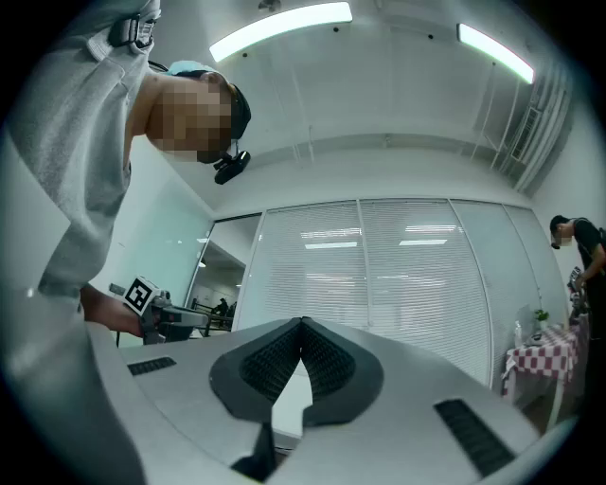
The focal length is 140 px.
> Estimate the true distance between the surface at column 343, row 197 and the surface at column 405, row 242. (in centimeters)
73 centimeters.
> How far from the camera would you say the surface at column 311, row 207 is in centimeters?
148 centimeters.
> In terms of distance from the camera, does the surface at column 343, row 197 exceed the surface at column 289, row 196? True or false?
False.
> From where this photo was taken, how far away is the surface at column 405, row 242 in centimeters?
104 centimeters.
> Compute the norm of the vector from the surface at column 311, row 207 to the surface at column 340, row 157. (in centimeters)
99 centimeters.
